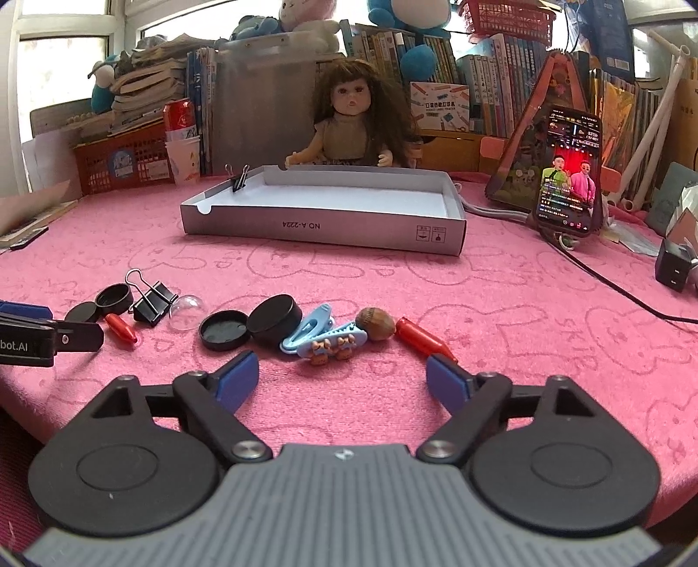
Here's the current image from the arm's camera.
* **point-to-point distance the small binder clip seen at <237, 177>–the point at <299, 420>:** 0.397 m
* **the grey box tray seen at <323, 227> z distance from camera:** 0.303 m
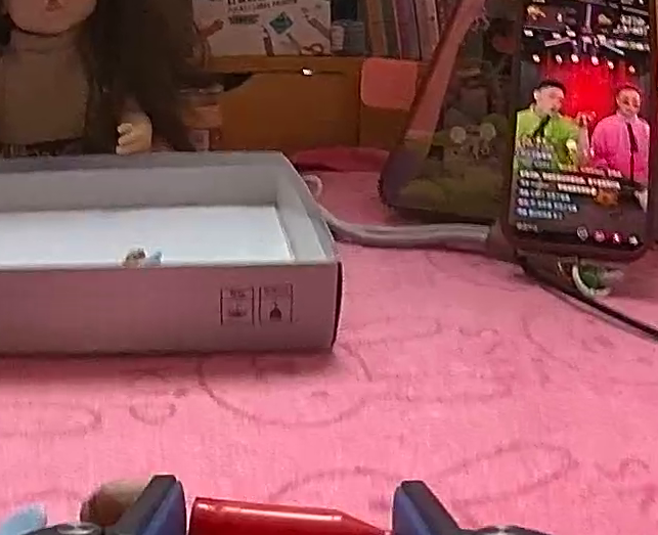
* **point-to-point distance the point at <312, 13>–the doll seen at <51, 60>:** 0.227 m
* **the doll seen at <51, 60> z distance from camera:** 0.504 m
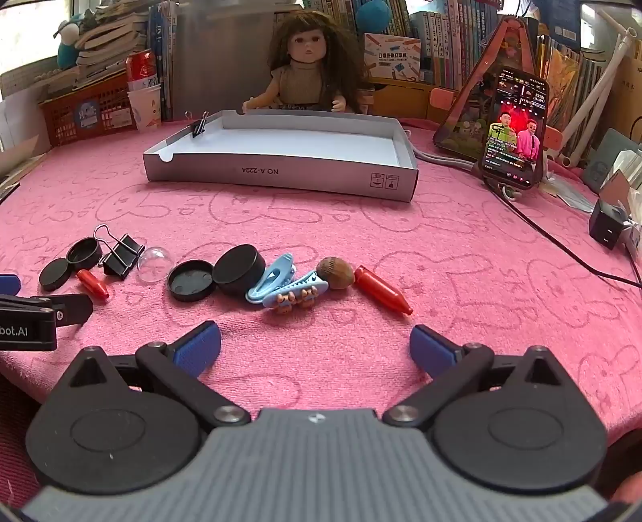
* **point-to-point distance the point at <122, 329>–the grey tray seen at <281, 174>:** 0.200 m
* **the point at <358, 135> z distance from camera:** 0.453 m
